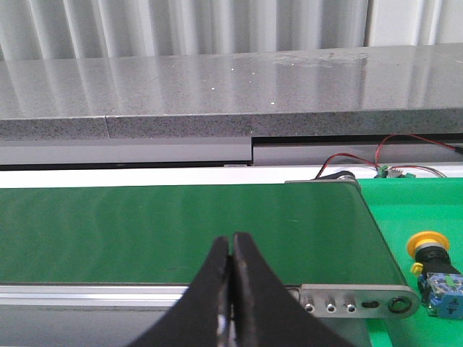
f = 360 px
How far is the button at [432, 271] from my fingertips, in millimeters? -> roughly 273mm
Sideways, where's the metal end block at [351, 306] compared to the fingertips, in millimeters? -> Estimate: 81mm to the right.
Am I supposed to move up or down in my camera frame to point at the metal end block at [351, 306]? -> Direction: down.
Would the hand remain short of the metal end block at [351, 306] following a 50mm forward move along its axis? -> yes
